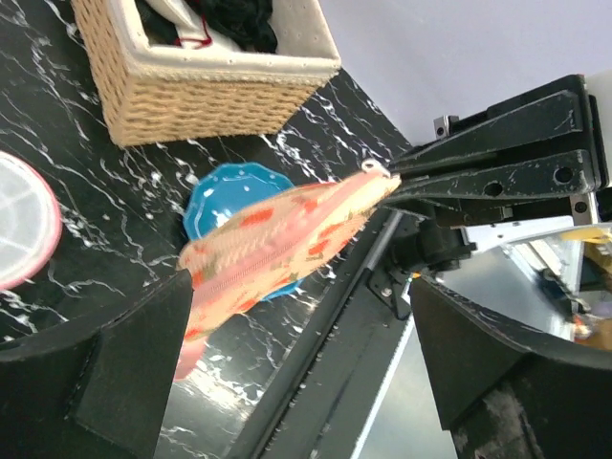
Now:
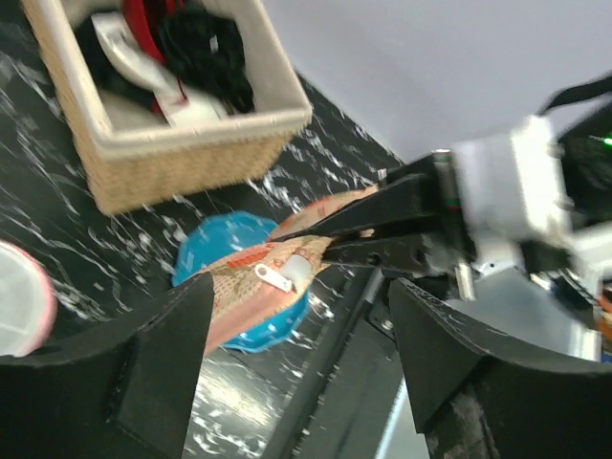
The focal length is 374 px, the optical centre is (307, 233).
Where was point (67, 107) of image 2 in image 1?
[86, 28]
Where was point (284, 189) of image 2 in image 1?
[295, 148]
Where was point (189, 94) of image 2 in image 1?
[213, 35]
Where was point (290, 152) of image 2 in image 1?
[303, 113]
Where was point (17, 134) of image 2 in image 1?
[30, 50]
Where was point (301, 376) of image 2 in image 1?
[301, 332]
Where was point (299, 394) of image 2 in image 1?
[298, 350]
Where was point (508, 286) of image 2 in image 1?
[496, 273]
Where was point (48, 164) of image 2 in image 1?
[61, 88]
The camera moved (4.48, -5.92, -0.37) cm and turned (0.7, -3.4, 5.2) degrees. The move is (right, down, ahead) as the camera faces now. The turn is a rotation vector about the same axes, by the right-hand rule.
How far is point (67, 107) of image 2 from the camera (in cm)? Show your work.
In image 1: (86, 28)
Lens distortion: small
With the camera's turn undone = (86, 28) rotated by (-0.7, 3.4, -5.2) degrees = (100, 60)
Parallax in y = 60 − 107 = -47 px
Pixels from centre = 60 − 233 = -173 px
Depth = (focal length × move down − pixels from centre × move ahead) / parallax = (374 × (-5.92) − (-173) × (-0.37)) / (-47) = (-2214.08 − 64.01) / (-47) = -2278.09 / (-47) = 48.5 cm
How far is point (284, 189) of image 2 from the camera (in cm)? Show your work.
In image 1: (295, 148)
Lens distortion: small
With the camera's turn undone = (295, 148) rotated by (-0.7, 3.4, -5.2) degrees = (310, 153)
Parallax in y = 153 − 189 = -36 px
Pixels from centre = 153 − 233 = -80 px
Depth = (focal length × move down − pixels from centre × move ahead) / parallax = (374 × (-5.92) − (-80) × (-0.37)) / (-36) = (-2214.08 − 29.6) / (-36) = -2243.68 / (-36) = 62.3 cm
